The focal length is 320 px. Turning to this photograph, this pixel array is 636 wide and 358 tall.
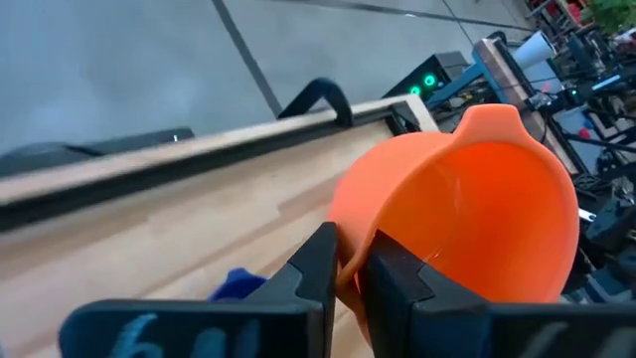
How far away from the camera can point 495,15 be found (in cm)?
469.1

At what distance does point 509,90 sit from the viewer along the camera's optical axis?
1361 mm

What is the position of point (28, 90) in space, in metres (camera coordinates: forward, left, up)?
(1.081, 0.990, 0.309)

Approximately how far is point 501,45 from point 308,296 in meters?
1.753

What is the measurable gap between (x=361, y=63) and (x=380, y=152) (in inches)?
99.80

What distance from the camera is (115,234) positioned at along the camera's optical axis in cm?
30.2

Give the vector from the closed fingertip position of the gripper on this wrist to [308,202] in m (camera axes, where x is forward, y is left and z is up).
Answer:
(0.342, 0.027, -0.009)

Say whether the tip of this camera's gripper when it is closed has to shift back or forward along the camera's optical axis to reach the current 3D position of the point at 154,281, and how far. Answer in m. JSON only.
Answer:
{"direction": "forward", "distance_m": 0.194}

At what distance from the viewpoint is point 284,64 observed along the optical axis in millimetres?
1940

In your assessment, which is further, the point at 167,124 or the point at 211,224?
the point at 167,124

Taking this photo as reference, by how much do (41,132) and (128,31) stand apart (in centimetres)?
62.2

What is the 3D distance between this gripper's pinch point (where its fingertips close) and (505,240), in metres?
0.068

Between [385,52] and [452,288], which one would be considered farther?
[385,52]

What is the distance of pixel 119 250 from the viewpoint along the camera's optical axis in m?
0.298

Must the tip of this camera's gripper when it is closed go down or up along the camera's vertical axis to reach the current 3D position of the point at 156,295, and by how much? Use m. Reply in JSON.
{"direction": "down", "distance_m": 0.088}

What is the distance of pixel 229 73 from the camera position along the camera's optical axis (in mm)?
1643

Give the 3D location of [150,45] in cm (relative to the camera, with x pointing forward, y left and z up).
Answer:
(144.2, 76.7, 61.8)

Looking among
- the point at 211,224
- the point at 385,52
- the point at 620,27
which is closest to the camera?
the point at 211,224

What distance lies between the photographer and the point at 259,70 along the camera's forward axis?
178.9 centimetres

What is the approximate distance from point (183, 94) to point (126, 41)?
1.060 feet

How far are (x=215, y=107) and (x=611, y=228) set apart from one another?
4.793 ft

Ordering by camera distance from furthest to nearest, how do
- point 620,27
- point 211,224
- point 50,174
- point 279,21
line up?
1. point 279,21
2. point 620,27
3. point 211,224
4. point 50,174

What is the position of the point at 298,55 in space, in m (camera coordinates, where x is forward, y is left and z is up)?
(2.058, 0.139, 0.812)

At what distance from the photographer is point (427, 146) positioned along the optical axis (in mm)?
93

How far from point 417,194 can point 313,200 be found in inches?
12.90

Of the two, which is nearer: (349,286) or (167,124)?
(349,286)

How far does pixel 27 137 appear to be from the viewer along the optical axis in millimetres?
1021
